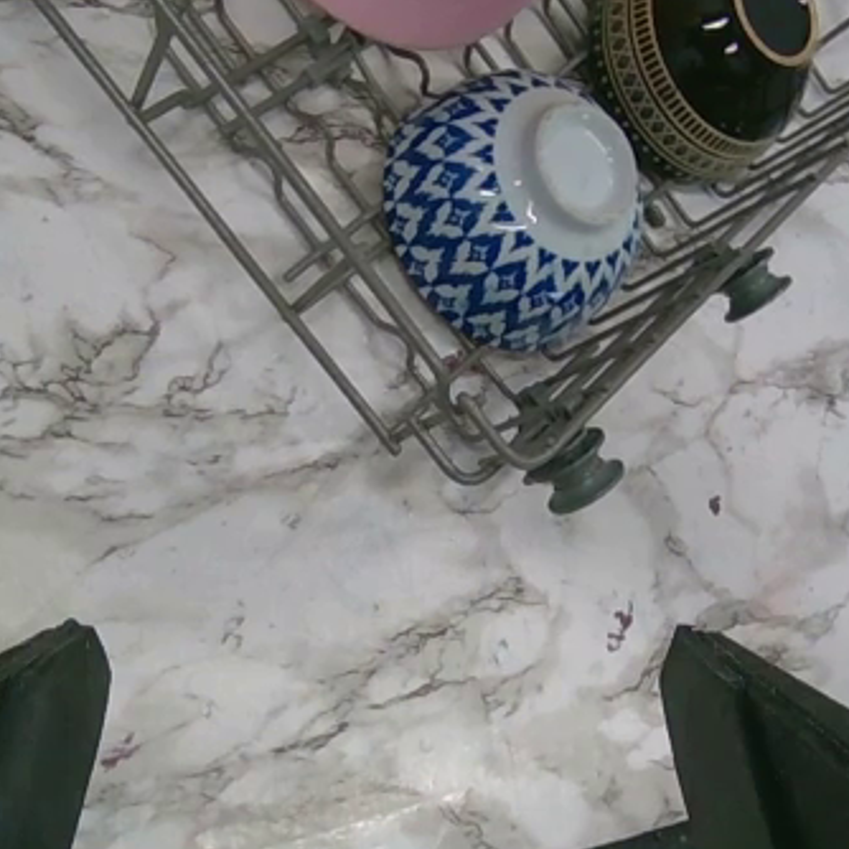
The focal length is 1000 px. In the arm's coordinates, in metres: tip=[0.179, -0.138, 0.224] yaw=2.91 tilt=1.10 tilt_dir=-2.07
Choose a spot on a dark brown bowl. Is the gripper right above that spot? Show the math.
Dark brown bowl: at (705, 21)
Spot straight below the gripper: (110, 672)
Error right in the image ≈ 0.220 m
Error up in the image ≈ 0.277 m
Image right, in the arm's axes = (cos(yaw), sin(yaw)) = (cos(2.91), sin(2.91)) = (-0.973, 0.230)
Image up, in the arm's axes = (-sin(yaw), cos(yaw)) = (-0.230, -0.973)
Move = error right × image right + error up × image up = 0.220 × (-0.973, 0.230) + 0.277 × (-0.230, -0.973) = (-0.278, -0.219) m
Target = tip + move = (0.179, -0.138) + (-0.278, -0.219) = (-0.099, -0.357) m
Length of the move = √((-0.278)² + (-0.219)²) = 0.354 m
Lined up (within 0.02 m)? 0.354 ≥ 0.02, so no
